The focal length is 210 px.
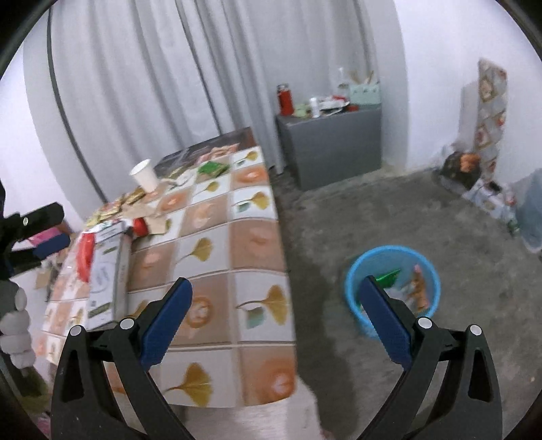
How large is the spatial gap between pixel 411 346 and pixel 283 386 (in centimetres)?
17.4

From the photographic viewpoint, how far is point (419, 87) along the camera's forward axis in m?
0.751

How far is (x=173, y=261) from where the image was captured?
0.290 metres

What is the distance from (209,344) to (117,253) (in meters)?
0.232

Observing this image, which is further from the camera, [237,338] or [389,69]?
[389,69]

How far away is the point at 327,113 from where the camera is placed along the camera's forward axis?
3.065ft

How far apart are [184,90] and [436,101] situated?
1431 mm

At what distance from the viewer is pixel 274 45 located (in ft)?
2.776

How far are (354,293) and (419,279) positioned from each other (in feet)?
0.618

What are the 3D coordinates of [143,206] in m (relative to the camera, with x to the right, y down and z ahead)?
(-0.274, -0.033, 0.364)

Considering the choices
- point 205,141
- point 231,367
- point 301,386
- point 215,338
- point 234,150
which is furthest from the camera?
point 205,141

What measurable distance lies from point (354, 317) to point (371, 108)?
101.3 cm

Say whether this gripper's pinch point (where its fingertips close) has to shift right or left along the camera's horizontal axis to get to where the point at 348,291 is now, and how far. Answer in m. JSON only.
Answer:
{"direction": "right", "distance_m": 0.166}

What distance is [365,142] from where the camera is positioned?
1031 millimetres

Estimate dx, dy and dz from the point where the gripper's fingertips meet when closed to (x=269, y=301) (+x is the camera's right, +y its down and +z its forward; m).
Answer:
(-0.010, 0.055, 0.103)

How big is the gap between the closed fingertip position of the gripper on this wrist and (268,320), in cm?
11.2

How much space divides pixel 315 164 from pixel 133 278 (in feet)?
3.213

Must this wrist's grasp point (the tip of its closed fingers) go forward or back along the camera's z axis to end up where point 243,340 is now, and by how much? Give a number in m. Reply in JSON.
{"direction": "forward", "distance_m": 0.057}

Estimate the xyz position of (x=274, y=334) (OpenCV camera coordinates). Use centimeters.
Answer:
(-0.2, 12.3, 20.6)

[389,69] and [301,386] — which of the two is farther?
[389,69]

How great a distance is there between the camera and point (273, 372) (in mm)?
173

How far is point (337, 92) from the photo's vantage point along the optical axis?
105.1 cm

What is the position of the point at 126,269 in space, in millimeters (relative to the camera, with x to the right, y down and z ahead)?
(-250, 78, 275)

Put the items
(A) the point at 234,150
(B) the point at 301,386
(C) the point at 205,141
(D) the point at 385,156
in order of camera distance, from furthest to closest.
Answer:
(D) the point at 385,156 > (C) the point at 205,141 > (A) the point at 234,150 > (B) the point at 301,386

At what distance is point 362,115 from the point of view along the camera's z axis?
927 mm

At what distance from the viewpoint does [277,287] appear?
25.3 centimetres

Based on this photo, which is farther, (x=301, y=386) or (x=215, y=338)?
(x=301, y=386)
